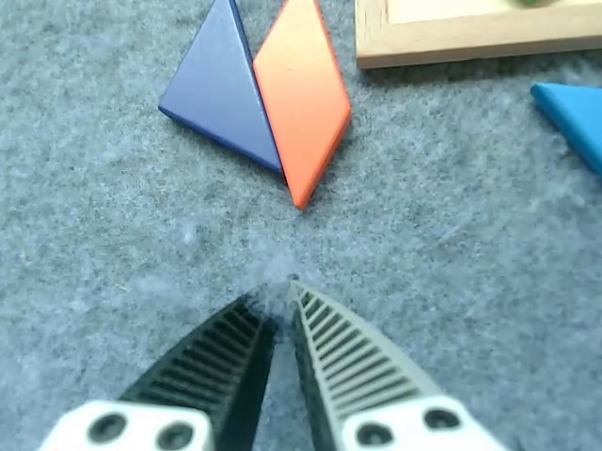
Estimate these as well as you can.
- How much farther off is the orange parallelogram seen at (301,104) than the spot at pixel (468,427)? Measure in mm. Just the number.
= 62
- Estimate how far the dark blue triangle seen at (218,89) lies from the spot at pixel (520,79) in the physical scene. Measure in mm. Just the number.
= 94
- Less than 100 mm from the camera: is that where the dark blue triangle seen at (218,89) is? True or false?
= false
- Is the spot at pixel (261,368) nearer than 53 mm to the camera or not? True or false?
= false
